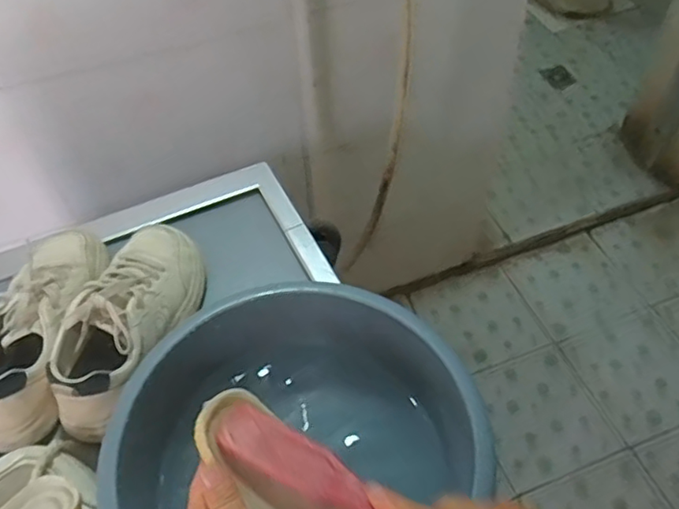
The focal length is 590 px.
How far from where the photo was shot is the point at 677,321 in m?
1.630

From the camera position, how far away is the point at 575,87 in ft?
7.648

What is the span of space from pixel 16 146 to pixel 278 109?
1.462 ft

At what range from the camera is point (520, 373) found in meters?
1.517

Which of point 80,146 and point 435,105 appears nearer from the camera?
point 80,146

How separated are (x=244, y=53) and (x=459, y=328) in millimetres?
963

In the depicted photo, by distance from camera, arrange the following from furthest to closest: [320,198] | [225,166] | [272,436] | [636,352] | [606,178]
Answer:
1. [606,178]
2. [636,352]
3. [320,198]
4. [225,166]
5. [272,436]

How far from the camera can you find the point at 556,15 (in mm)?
2631

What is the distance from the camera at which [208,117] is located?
3.547 ft

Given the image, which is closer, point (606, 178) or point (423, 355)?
point (423, 355)

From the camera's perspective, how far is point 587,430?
4.613 feet

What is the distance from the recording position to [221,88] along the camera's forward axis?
3.434 feet

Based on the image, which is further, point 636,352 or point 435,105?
point 636,352

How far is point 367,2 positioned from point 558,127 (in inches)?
49.84

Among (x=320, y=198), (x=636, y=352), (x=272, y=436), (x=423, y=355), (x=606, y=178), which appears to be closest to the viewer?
(x=272, y=436)

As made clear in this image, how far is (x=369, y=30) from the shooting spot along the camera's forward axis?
112.9cm

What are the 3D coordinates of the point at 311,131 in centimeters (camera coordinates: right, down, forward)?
(-5.2, -23.1, 111.5)

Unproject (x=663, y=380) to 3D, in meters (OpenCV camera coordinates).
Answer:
(0.829, 0.322, 1.533)

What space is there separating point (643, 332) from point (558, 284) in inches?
9.75

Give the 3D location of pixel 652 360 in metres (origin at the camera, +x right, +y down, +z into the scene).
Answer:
(0.819, 0.277, 1.567)

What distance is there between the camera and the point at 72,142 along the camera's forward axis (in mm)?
1012

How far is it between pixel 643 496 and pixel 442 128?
3.126ft

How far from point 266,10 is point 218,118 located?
8.88 inches
